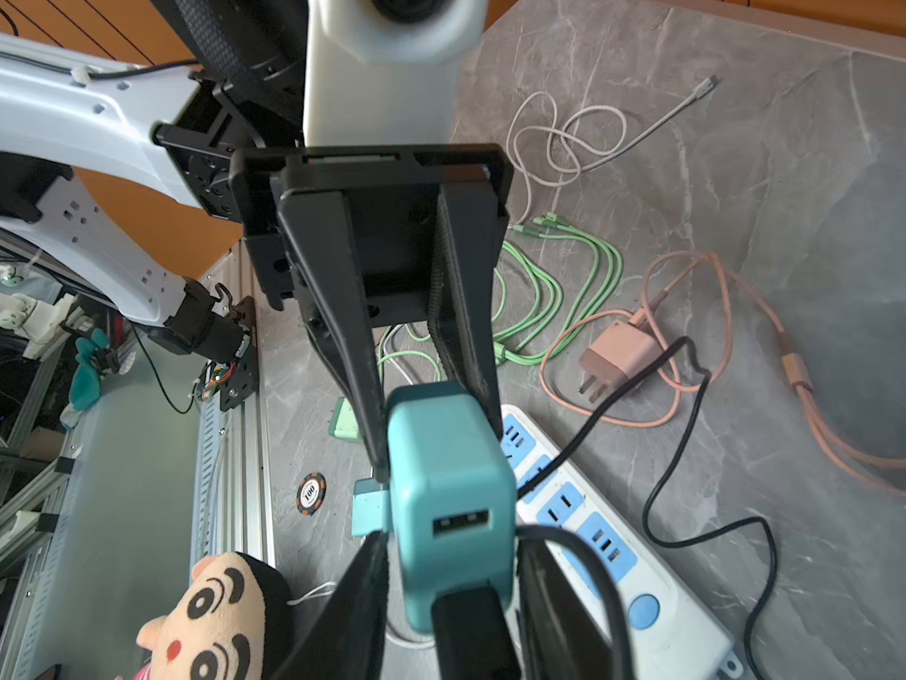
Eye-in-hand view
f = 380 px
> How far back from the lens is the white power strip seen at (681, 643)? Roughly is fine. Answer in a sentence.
In this image, the depth of the white power strip seen at (681, 643) is roughly 8 in.
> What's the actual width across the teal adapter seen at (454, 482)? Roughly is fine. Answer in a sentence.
The span of the teal adapter seen at (454, 482) from edge to edge is 1 in.
